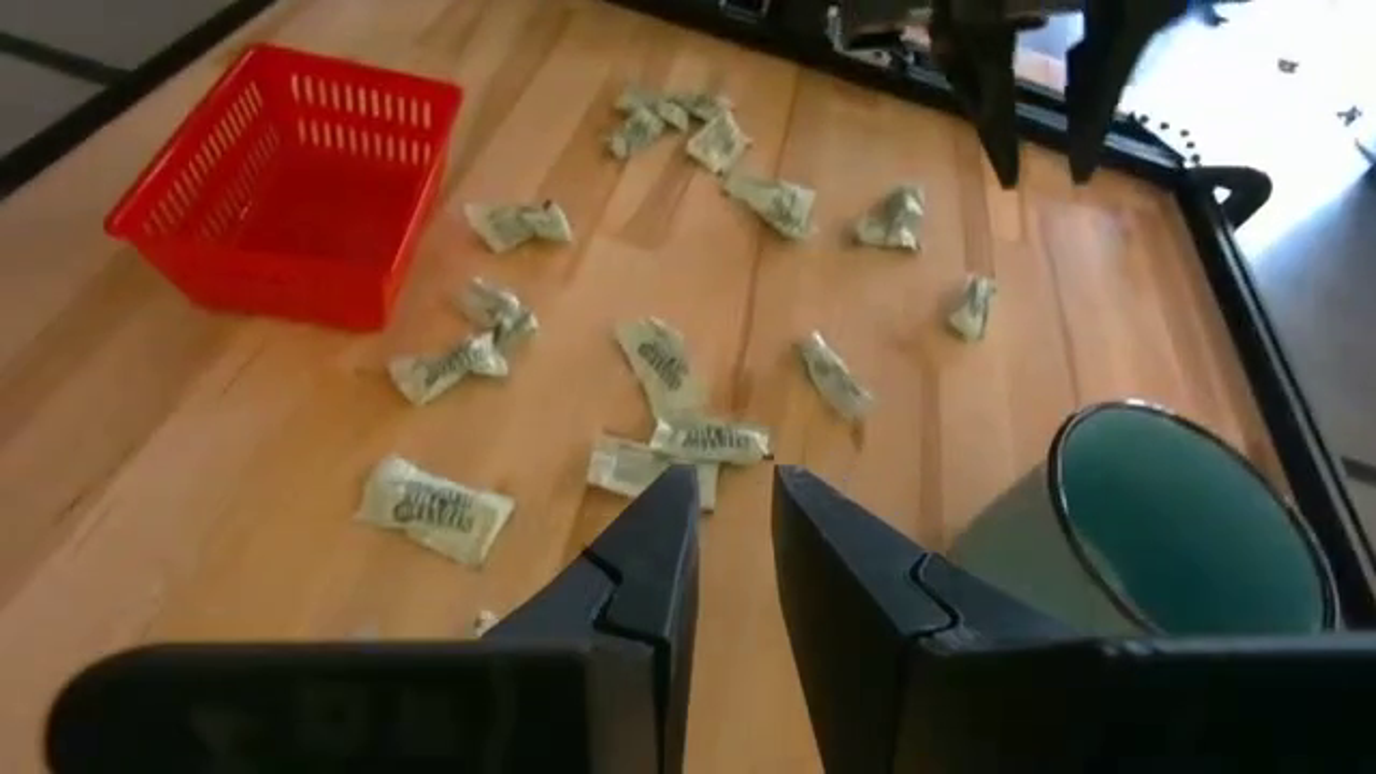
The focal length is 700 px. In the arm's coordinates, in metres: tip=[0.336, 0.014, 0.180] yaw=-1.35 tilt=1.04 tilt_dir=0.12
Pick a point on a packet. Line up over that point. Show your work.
Packet: pixel (689, 439)
Spot straight below the gripper: (619, 754)
Gap right in the picture ≈ 0.024 m
Gap up in the picture ≈ 0.136 m
Picture right, in the arm's axes = (cos(yaw), sin(yaw)) = (cos(-1.35), sin(-1.35)) = (0.219, -0.976)
Picture up, in the arm's axes = (-sin(yaw), cos(yaw)) = (0.976, 0.219)
Move = gap right × picture right + gap up × picture up = 0.024 × (0.219, -0.976) + 0.136 × (0.976, 0.219) = (0.138, 0.006) m
New position = tip + move = (0.336, 0.014) + (0.138, 0.006) = (0.474, 0.020) m
Length of the move = √(0.138² + 0.006²) = 0.138 m
Lined up before moving (within 0.02 m)? 0.138 ≥ 0.02, so no
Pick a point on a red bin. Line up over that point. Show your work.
Red bin: pixel (291, 183)
Spot straight below the gripper: (619, 754)
Gap right in the picture ≈ -0.202 m
Gap up in the picture ≈ 0.274 m
Picture right, in the arm's axes = (cos(yaw), sin(yaw)) = (cos(-1.35), sin(-1.35)) = (0.219, -0.976)
Picture up, in the arm's axes = (-sin(yaw), cos(yaw)) = (0.976, 0.219)
Move = gap right × picture right + gap up × picture up = -0.202 × (0.219, -0.976) + 0.274 × (0.976, 0.219) = (0.223, 0.257) m
New position = tip + move = (0.336, 0.014) + (0.223, 0.257) = (0.559, 0.271) m
Length of the move = √(0.223² + 0.257²) = 0.340 m
Lined up before moving (within 0.02 m)? 0.340 ≥ 0.02, so no
